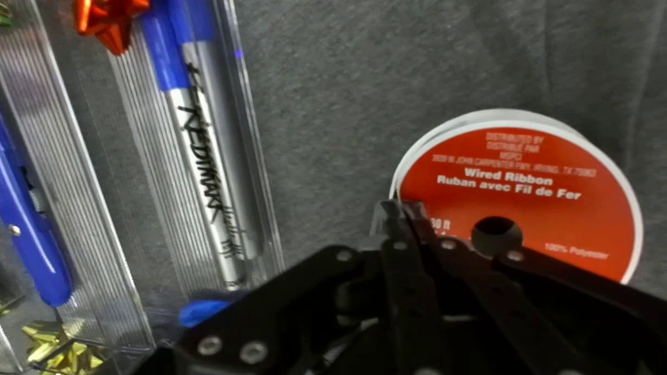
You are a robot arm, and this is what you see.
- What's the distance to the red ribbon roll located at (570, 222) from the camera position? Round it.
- Depth: 15 centimetres.
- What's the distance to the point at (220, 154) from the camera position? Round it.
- Depth: 20 centimetres.
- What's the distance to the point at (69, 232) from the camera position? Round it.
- Depth: 24 centimetres.
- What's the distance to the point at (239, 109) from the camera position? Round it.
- Depth: 20 centimetres.
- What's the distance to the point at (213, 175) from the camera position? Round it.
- Depth: 20 centimetres.
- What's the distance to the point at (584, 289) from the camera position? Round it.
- Depth: 11 centimetres.
